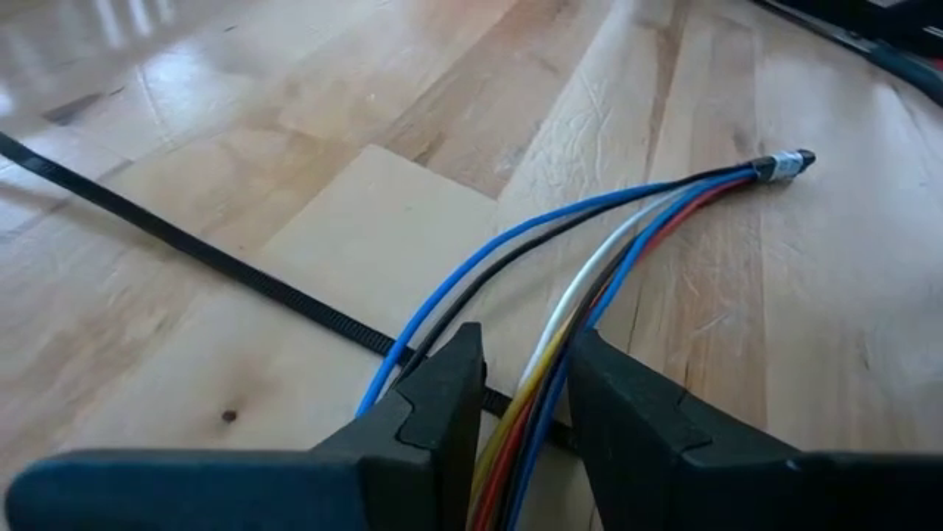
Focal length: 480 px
Guess how far the black ziptie at <24, 157> is from the lens. Roughly is fine.
Answer:
About 135 mm from the camera.
what in-plane offset gets the end effector aligned with the black ziptie at <24, 157> in the wrist cam view
Roughly is fine.
Answer:
139 mm to the left and 39 mm up in the tool frame.
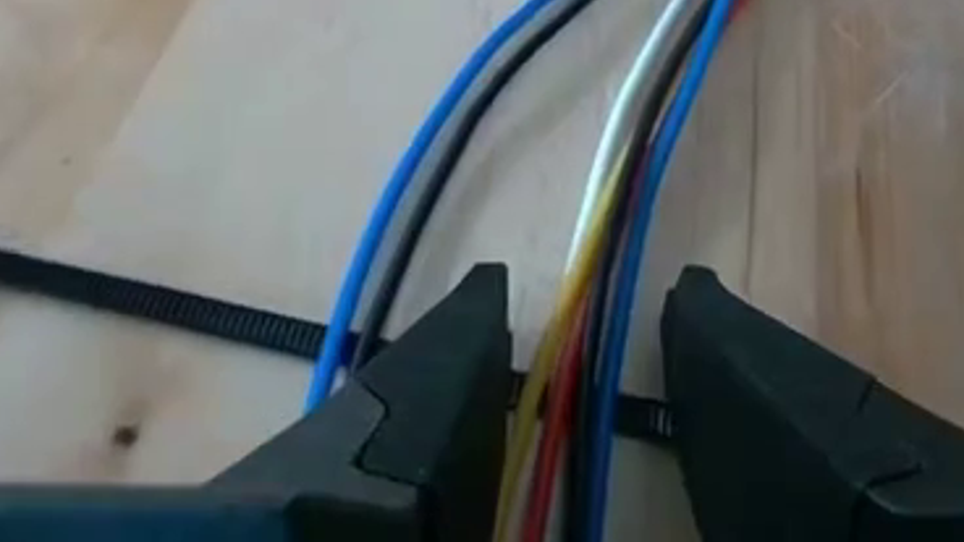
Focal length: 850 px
Guess how far the black ziptie at <134, 299> is from the lens. Roughly is fine.
Answer:
About 110 mm from the camera.
what in-plane offset gets the end effector aligned with the black ziptie at <134, 299> in the wrist cam view
Roughly is fine.
Answer:
58 mm to the left and 1 mm up in the tool frame.
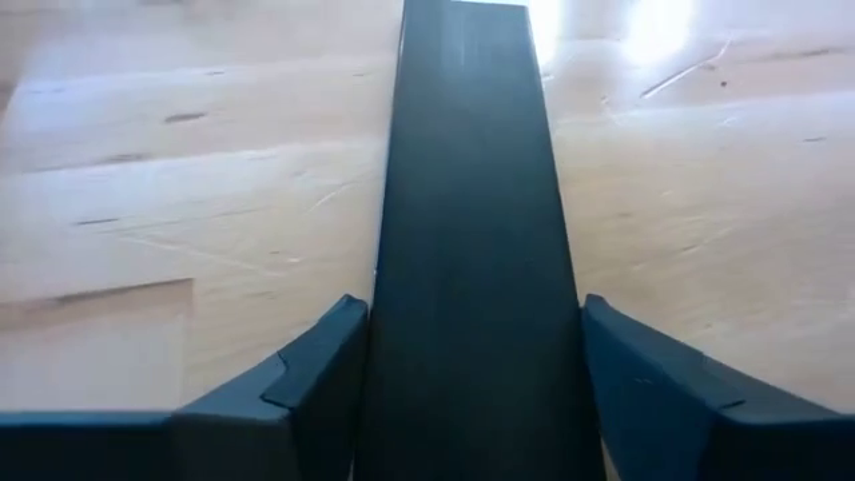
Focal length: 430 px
Guess how far the black strip at <478, 413> is from the lens. Roughly is fine.
Answer:
About 86 mm from the camera.
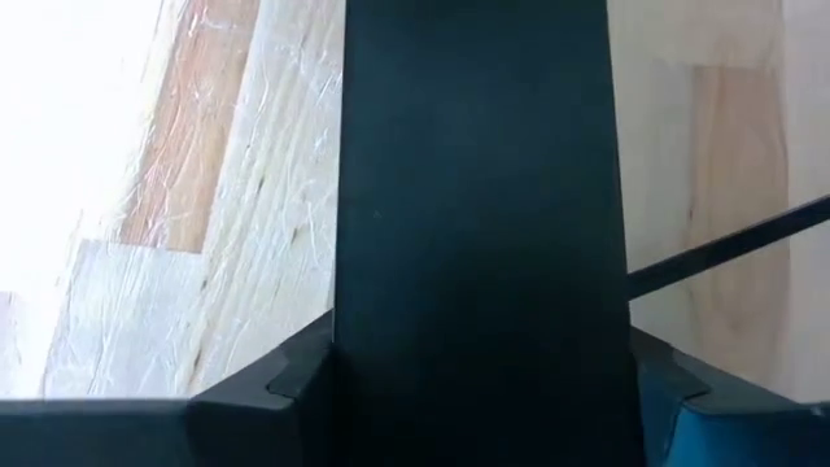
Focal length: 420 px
Guess how far the thin black strip at <742, 241> is from the lens. Roughly is fine.
Answer:
About 123 mm from the camera.
